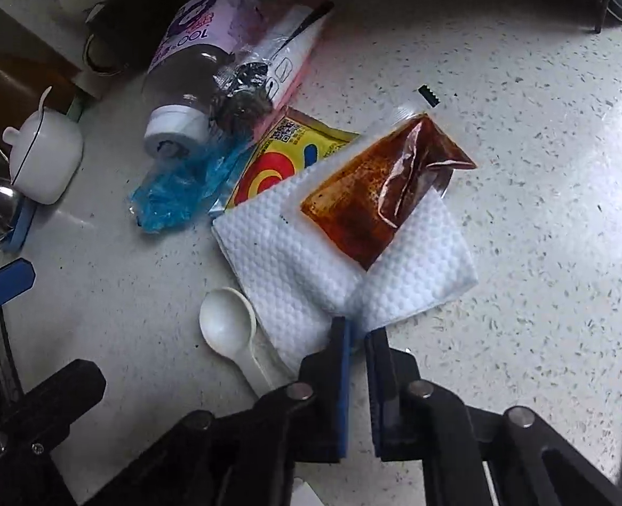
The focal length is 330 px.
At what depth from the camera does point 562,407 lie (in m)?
0.087

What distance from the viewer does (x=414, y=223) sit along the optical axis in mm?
111

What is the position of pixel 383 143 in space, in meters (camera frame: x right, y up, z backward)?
(0.028, 0.043, -0.120)

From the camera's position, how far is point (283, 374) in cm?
13.4

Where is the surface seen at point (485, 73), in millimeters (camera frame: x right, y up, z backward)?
(84, 89, -127)

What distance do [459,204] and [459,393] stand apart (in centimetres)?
7.5

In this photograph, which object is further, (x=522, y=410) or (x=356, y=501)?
(x=356, y=501)

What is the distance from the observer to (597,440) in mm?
76

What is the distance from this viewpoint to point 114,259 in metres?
0.204

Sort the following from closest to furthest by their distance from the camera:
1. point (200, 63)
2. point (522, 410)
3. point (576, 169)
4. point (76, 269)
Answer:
point (522, 410), point (576, 169), point (200, 63), point (76, 269)

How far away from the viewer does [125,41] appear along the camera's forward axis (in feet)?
0.717

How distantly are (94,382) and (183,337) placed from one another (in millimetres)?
78

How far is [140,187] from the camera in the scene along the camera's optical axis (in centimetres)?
17.4

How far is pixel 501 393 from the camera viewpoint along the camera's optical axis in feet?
0.326

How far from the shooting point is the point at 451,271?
10.6 cm

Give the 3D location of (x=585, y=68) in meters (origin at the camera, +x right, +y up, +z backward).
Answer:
(0.140, 0.098, -0.105)

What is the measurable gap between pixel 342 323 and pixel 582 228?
0.104 metres

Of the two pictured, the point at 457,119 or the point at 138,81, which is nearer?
the point at 457,119

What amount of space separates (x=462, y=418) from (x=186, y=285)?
0.148 m

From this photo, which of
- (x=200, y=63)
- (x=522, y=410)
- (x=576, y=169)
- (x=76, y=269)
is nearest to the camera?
(x=522, y=410)

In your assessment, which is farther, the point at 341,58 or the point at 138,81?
the point at 138,81

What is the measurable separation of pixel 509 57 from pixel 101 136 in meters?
0.341

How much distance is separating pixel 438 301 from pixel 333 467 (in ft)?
0.276
